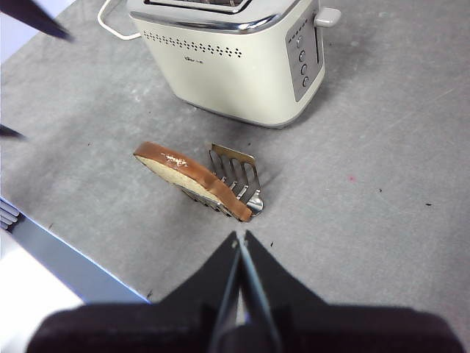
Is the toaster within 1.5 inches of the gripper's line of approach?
No
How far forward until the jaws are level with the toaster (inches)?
Depth-wise, along the approach, the toaster lies in front of the fingers by 12.1 inches.
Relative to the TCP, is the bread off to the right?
No
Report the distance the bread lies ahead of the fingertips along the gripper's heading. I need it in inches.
The fingertips would draw level with the bread after a forward move of 7.5 inches.
